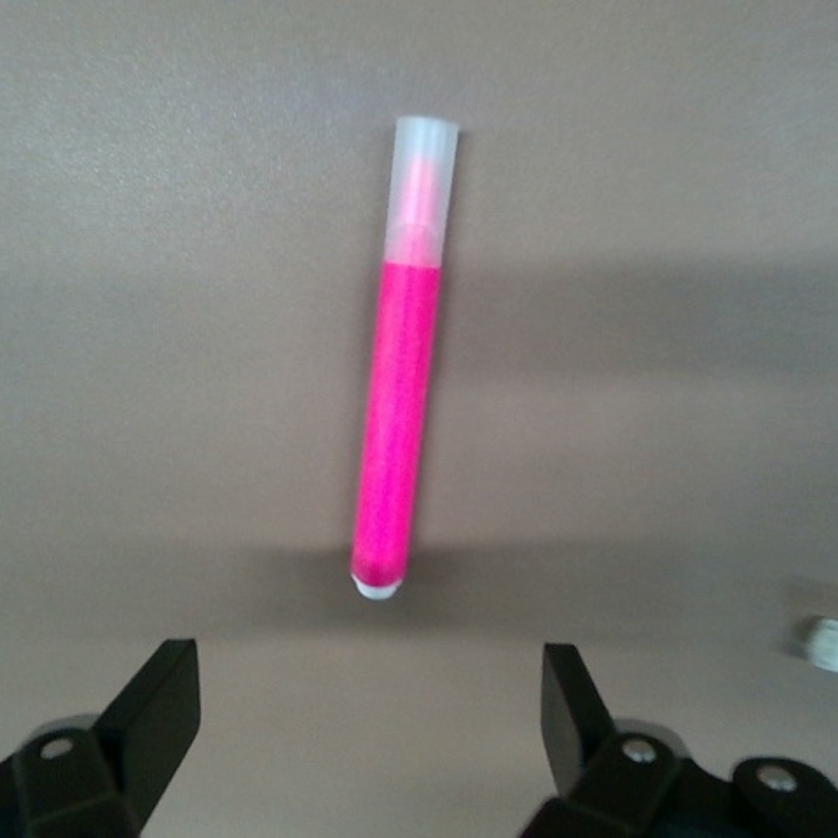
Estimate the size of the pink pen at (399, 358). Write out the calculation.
Real size ≈ 13.2 cm
Edges: (372, 598), (428, 118)
Size in the image = √((428 − 372)² + (598 − 118)²) = 483 px
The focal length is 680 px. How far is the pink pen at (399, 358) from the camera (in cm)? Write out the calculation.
Depth = focal length × real size / size in the image = 680 × 13.2 / 483 = 18.6 cm
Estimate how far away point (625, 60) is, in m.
0.168
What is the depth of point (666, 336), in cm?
18.6
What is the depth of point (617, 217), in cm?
17.8
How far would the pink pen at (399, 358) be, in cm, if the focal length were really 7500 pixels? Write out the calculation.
Depth = focal length × real size / size in the image = 7500 × 13.2 / 483 = 205.0 cm
